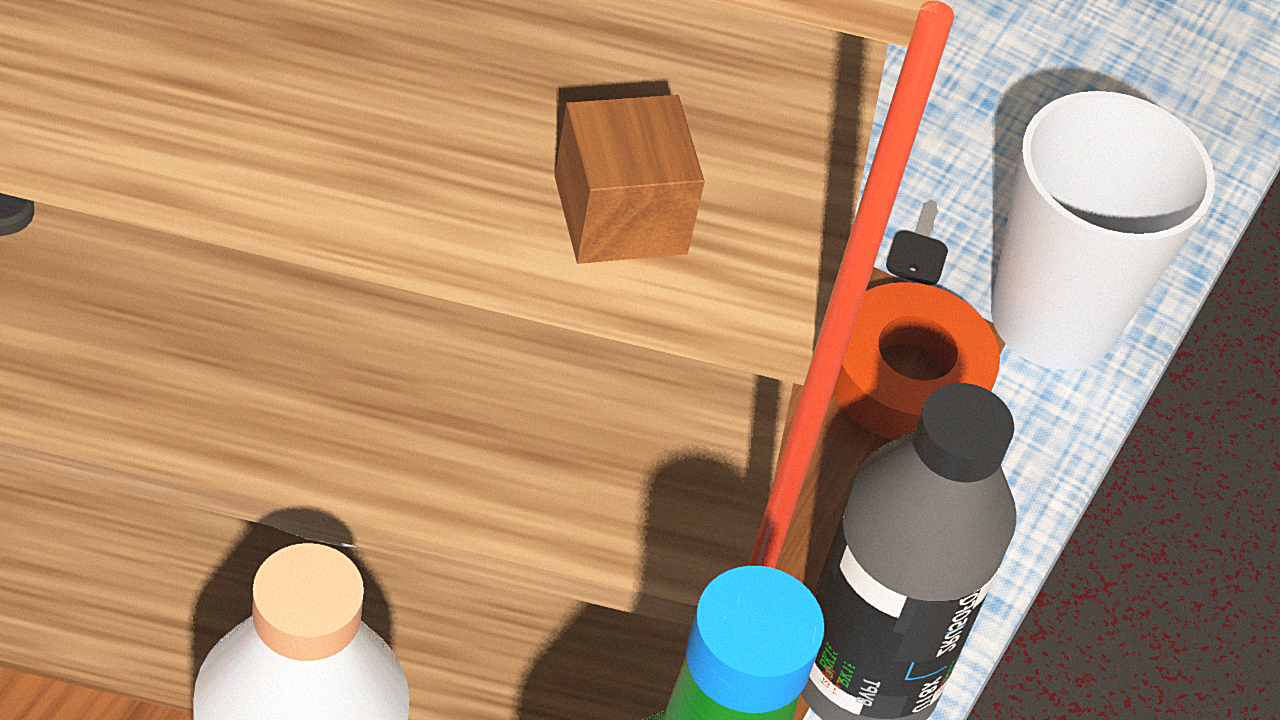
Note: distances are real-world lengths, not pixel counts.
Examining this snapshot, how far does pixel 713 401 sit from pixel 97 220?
0.210 m

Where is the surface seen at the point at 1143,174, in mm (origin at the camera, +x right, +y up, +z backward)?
(200, 74, -1029)

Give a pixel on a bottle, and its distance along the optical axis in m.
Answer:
[914, 560], 0.846 m

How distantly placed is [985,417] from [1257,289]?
4.849 feet

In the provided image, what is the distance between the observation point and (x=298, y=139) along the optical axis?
708 mm

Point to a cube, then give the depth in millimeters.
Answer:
[628,178], 674 millimeters

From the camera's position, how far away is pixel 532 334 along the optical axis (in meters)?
0.844

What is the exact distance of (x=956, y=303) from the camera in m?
1.039

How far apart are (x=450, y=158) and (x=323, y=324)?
141mm

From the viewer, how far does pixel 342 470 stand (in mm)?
803

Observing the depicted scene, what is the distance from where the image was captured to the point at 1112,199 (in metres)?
1.044

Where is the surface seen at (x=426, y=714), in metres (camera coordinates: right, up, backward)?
(-0.074, -0.123, -0.904)

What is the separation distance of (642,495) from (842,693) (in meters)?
0.149

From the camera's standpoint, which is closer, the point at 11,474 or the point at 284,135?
the point at 284,135

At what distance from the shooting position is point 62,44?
717 mm

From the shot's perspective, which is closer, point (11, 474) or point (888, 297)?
point (11, 474)

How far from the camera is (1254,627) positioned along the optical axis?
6.658 feet

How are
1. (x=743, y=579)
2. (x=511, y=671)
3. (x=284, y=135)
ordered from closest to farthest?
(x=743, y=579) → (x=284, y=135) → (x=511, y=671)

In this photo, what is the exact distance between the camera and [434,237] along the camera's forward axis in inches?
27.31
